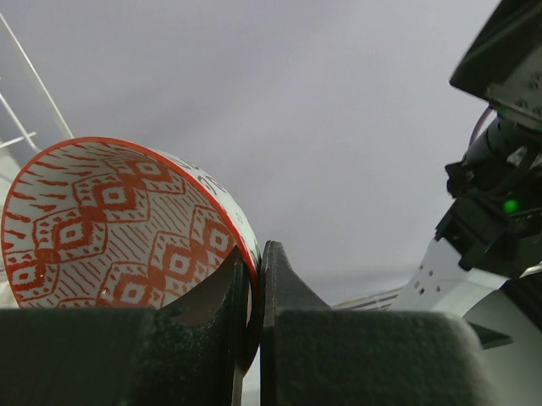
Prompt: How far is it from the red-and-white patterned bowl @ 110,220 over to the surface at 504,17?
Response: 24.9 centimeters

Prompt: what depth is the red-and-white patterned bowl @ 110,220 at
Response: 16.6 centimeters

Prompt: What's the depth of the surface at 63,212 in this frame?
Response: 15.6 centimeters

